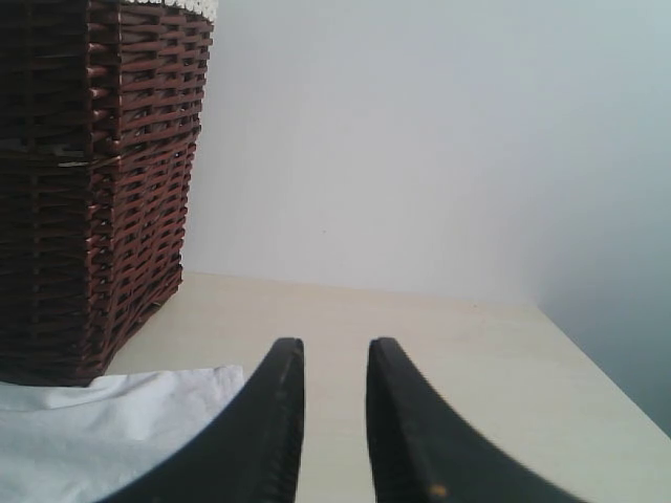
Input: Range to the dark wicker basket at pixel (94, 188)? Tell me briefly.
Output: The distance between the lens and the dark wicker basket at pixel (94, 188) is 37.7 cm.
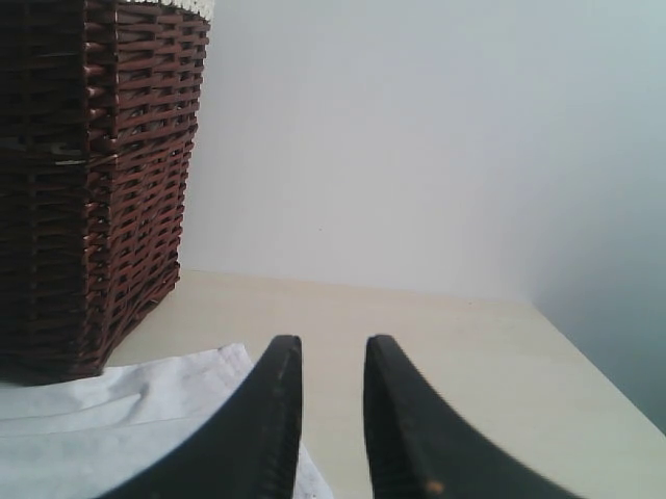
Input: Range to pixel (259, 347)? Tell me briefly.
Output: The distance between the lens and pixel (259, 347) is 51.5 cm.
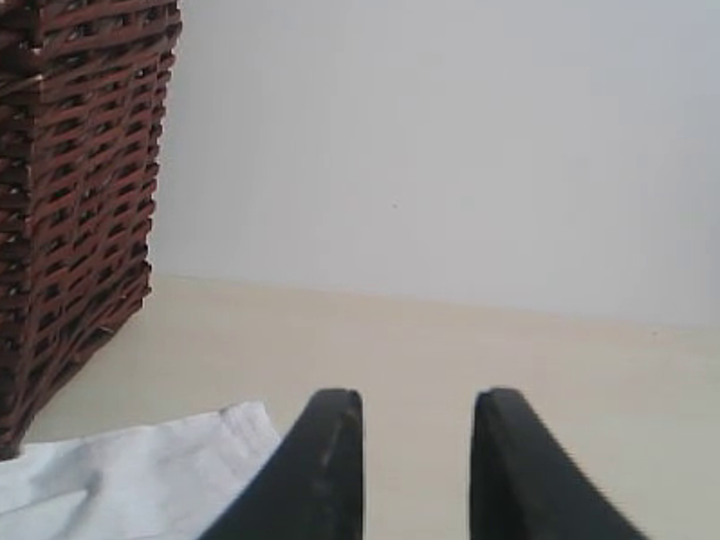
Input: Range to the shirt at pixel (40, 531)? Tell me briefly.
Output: The distance between the lens and the shirt at pixel (40, 531) is 40.0 cm.
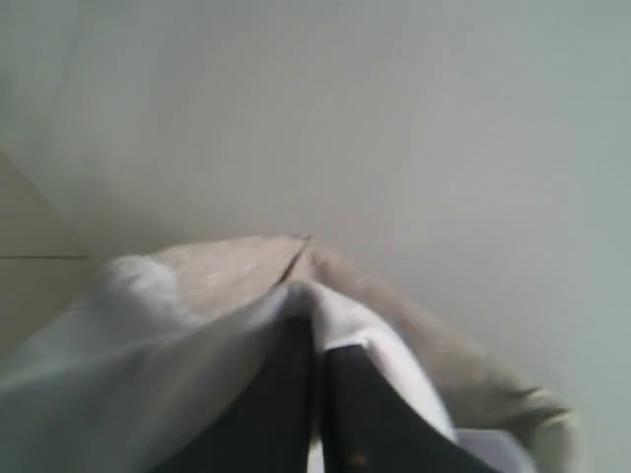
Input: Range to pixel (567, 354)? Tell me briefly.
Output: The distance between the lens and pixel (567, 354) is 50.4 cm.
